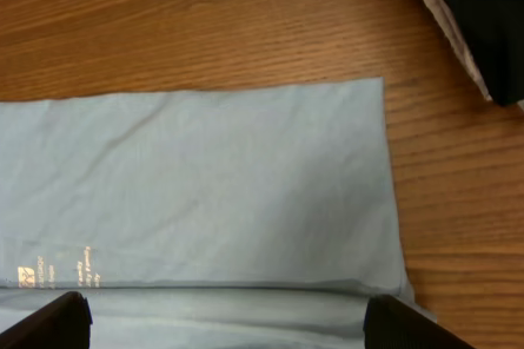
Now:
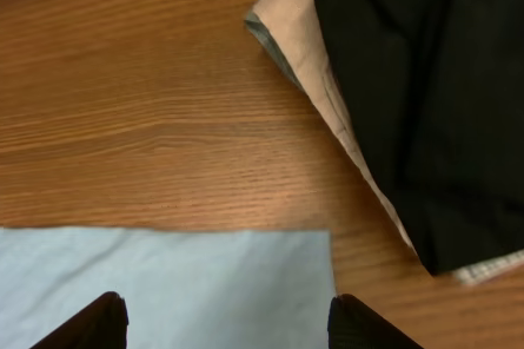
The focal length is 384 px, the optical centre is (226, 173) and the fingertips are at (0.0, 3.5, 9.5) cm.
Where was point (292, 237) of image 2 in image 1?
[341, 88]
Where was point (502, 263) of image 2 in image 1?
out of view
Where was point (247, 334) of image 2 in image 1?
[295, 188]
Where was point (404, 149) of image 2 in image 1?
out of view
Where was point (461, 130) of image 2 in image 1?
out of view
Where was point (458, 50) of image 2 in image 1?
out of view
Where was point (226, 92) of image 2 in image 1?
out of view
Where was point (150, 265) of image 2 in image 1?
[193, 127]
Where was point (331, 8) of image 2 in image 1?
out of view
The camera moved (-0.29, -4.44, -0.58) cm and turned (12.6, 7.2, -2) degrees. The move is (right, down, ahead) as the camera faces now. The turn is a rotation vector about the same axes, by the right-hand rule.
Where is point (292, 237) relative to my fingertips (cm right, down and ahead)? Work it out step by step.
Same point in image 1: (341, 88)
Lens distortion: small
Corrected for the turn = (341, 88) rotated by (-12.6, -7.2, 2) degrees = (289, 178)
Parallax in y = 178 - 237 = -59 px
Pixels from centre = 178 - 173 = 5 px
Depth = (focal length * move down - pixels from centre * move ahead) / parallax = (384 * (-4.44) - 5 * (-0.58)) / (-59) = (-1704.96 - (-2.9)) / (-59) = -1702.06 / (-59) = 28.8 cm
Right of the camera = (x - centre x) * depth / focal length = (292 - 226) * 28.8 / 384 = 5.0 cm
Down from the camera = (y - centre y) * depth / focal length = (237 - 173) * 28.8 / 384 = 4.8 cm
From the fingertips = (right, down, depth) - fingertips = (5.0, 4.8, 28.8) - (0.0, 3.5, 9.5) = (5.0, 1.3, 19.3) cm
Between the fingers? no
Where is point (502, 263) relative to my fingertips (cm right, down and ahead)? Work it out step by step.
Same point in image 1: out of view, so can't triangulate
Depth: about 22.8 cm
Right of the camera: about 16.6 cm
Down from the camera: about 5.4 cm
From the fingertips = (right, down, depth) - fingertips = (16.6, 5.4, 22.8) - (0.0, 3.5, 9.5) = (16.6, 1.9, 13.3) cm
Between the fingers? no
